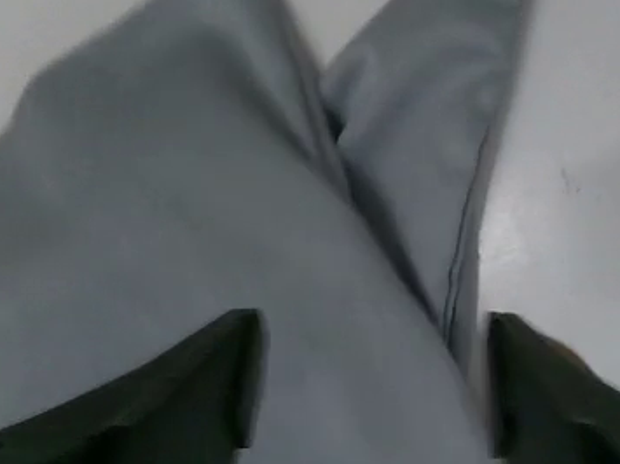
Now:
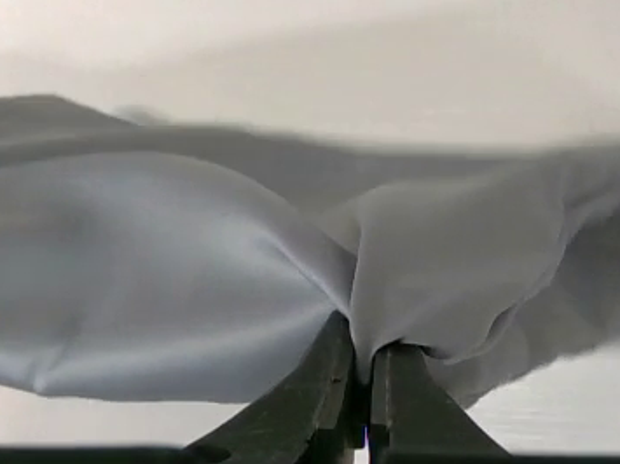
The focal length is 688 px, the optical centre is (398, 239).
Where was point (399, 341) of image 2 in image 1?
on the gripper
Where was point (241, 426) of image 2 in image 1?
on the gripper
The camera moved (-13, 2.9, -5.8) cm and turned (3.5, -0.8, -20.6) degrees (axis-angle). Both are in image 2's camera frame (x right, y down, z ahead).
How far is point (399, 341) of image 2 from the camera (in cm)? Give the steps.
In image 1: it moves with the camera, so can't triangulate
Estimated depth ≈ 12.3 cm
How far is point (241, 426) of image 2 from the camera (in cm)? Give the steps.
In image 1: it moves with the camera, so can't triangulate
Estimated depth ≈ 8.5 cm
